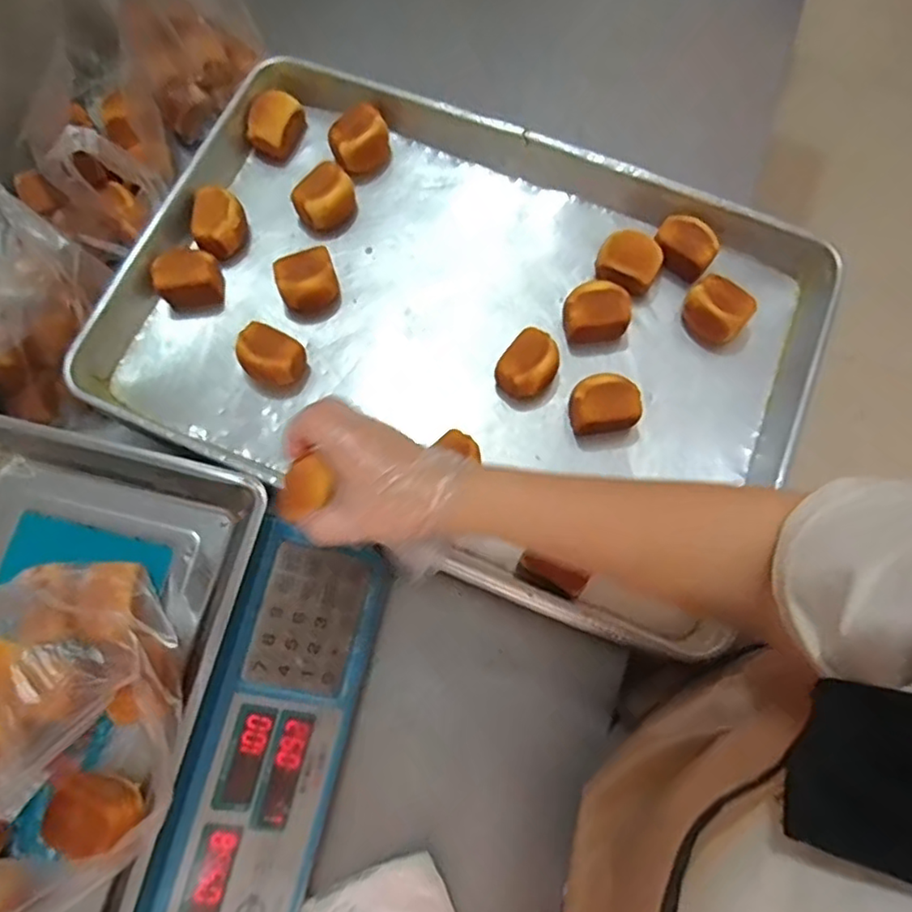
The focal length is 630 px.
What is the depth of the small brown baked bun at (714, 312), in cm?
58.1
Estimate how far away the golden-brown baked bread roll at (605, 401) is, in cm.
55.9
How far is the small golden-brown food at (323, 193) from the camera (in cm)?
62.2
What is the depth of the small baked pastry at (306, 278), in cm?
60.1
